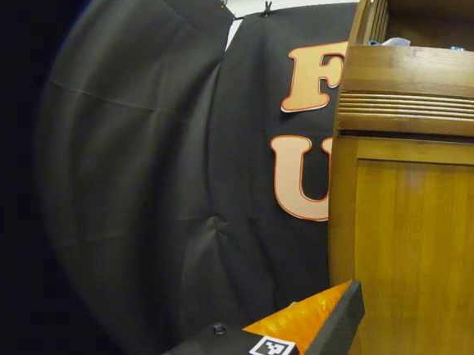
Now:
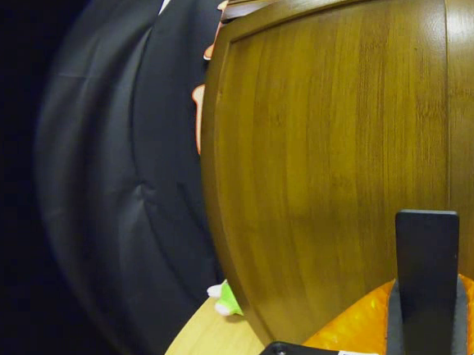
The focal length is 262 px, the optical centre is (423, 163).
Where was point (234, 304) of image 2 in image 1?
hidden
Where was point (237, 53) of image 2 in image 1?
[360, 167]
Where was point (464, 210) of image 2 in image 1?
out of view
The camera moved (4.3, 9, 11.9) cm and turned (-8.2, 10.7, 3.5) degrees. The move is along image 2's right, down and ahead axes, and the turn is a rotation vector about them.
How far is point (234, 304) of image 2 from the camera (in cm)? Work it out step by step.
In image 1: hidden, so can't triangulate
Depth by eye ≈ 39.0 cm
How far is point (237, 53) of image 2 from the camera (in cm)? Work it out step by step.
In image 1: (360, 167)
Lens distortion: too large to triangulate
Depth by eye ≈ 19.0 cm
